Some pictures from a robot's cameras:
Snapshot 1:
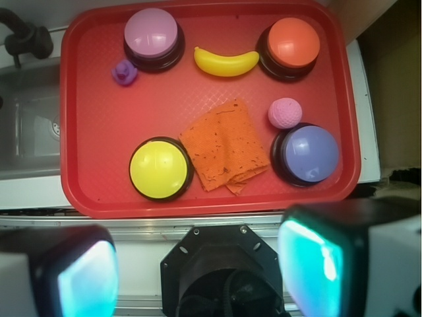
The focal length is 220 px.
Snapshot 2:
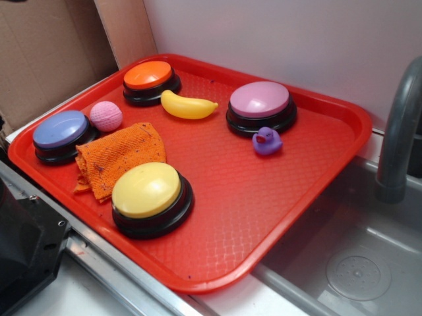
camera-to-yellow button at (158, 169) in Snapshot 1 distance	26.5 cm
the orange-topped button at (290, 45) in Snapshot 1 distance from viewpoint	27.3 cm
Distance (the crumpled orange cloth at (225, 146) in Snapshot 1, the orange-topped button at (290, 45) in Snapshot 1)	15.6 cm
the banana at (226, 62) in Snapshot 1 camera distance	28.5 cm
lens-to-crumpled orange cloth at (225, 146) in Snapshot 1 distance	28.3 cm
